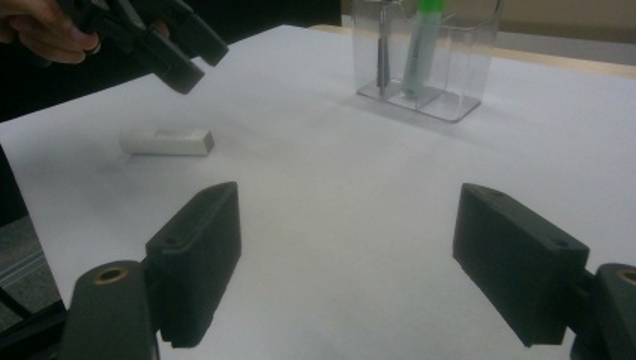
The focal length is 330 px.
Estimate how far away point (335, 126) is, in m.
0.33
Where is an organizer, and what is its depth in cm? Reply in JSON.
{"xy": [422, 39], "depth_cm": 28.6}
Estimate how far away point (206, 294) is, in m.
0.07
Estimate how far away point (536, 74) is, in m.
0.37
